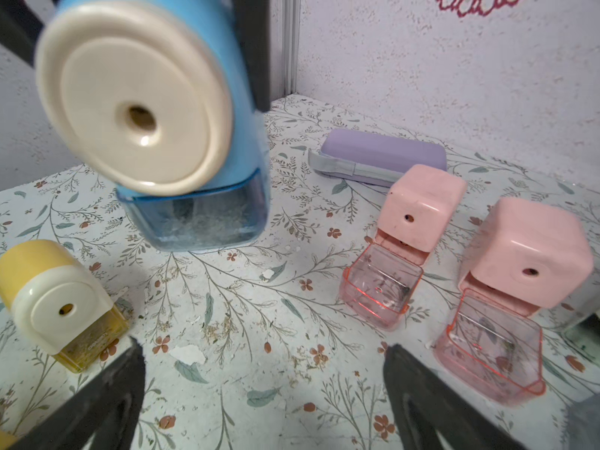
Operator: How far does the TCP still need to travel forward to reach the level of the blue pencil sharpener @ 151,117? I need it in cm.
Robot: 1.5 cm
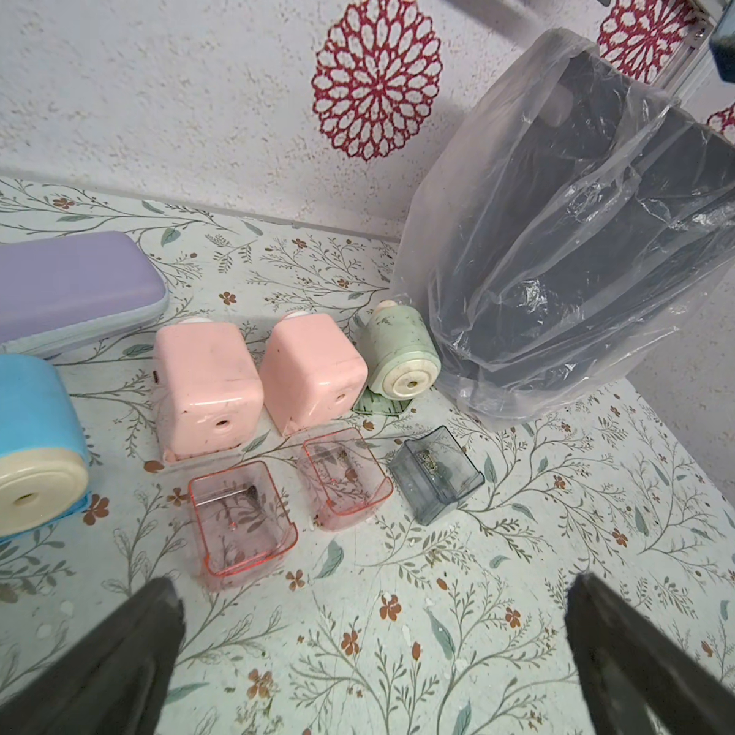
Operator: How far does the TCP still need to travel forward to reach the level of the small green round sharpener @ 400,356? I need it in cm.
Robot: 23.0 cm
